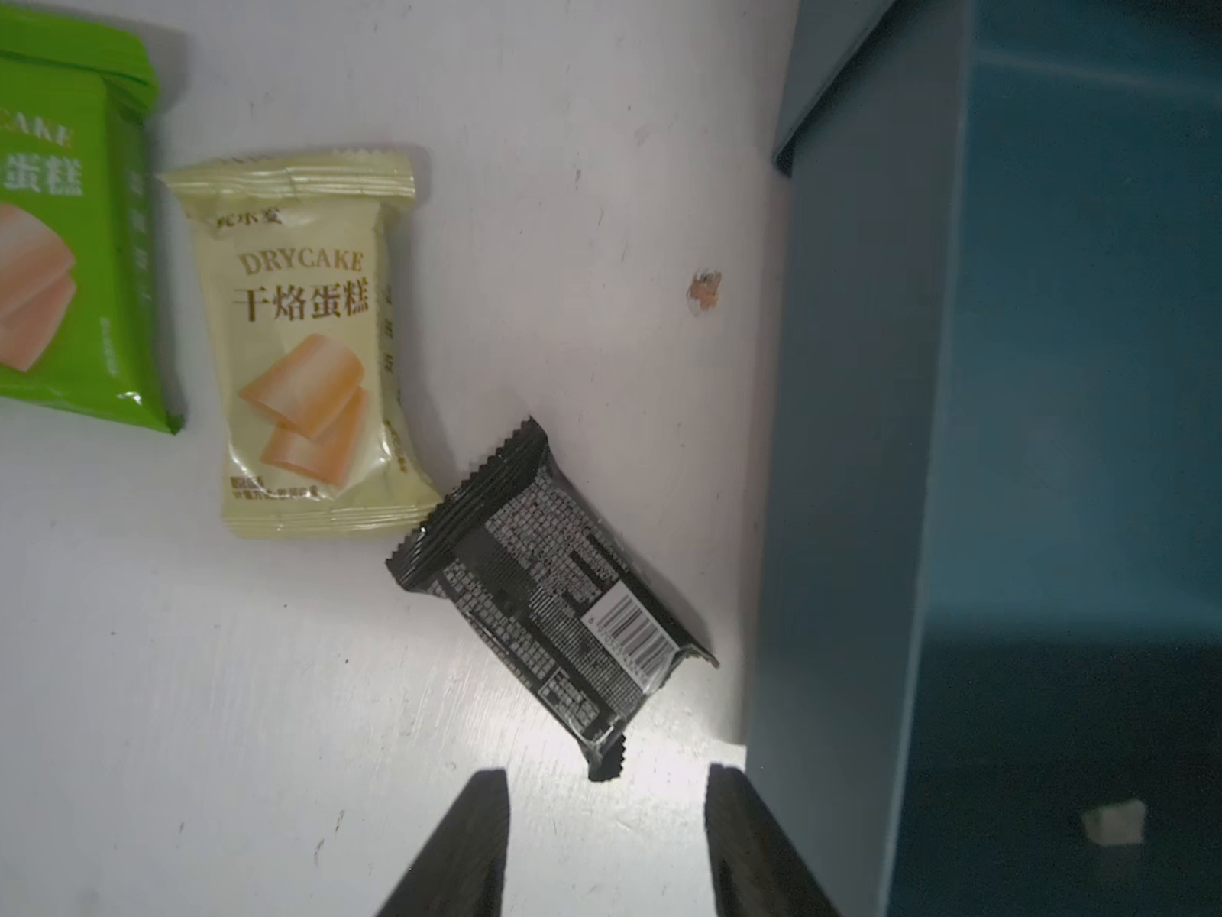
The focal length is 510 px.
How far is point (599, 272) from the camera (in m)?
0.147
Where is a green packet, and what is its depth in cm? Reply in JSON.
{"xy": [19, 237], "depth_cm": 11.5}
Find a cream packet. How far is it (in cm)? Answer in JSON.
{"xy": [305, 348], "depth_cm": 12.8}
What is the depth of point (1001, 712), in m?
0.166
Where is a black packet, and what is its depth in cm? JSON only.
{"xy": [553, 604], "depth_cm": 14.3}
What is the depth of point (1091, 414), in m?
0.158
